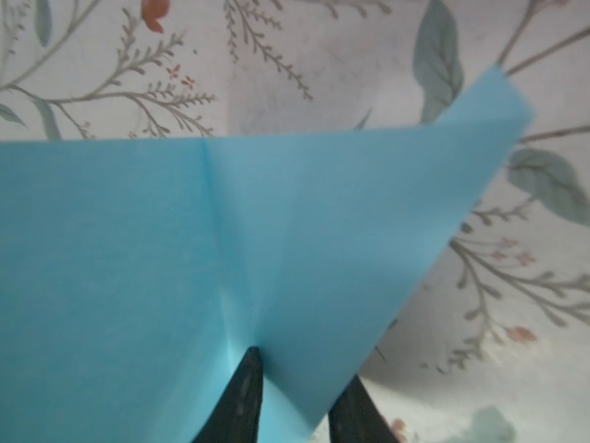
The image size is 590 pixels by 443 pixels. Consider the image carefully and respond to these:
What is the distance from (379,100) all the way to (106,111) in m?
0.125

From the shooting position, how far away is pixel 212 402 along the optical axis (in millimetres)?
111

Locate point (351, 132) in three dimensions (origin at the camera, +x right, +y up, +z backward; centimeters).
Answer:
(1.7, 2.6, -7.6)

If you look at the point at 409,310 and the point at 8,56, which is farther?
the point at 8,56

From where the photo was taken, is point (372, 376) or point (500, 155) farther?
point (372, 376)

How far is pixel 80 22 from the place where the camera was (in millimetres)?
112

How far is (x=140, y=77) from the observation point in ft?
0.344

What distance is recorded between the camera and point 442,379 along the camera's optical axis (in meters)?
0.083

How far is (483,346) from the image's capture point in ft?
0.247

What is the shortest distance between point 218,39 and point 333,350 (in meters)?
0.107

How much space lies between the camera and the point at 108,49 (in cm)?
10.9

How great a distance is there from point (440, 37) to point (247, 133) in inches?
2.49

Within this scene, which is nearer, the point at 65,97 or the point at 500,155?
the point at 500,155

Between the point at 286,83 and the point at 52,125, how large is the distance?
146 millimetres

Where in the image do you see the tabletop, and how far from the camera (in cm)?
(308, 57), 7.6 cm

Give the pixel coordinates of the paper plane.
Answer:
(136, 249)

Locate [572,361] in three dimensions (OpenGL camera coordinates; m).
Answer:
(0.075, -0.035, -0.067)

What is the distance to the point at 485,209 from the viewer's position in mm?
67

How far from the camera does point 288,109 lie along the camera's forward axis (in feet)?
0.272
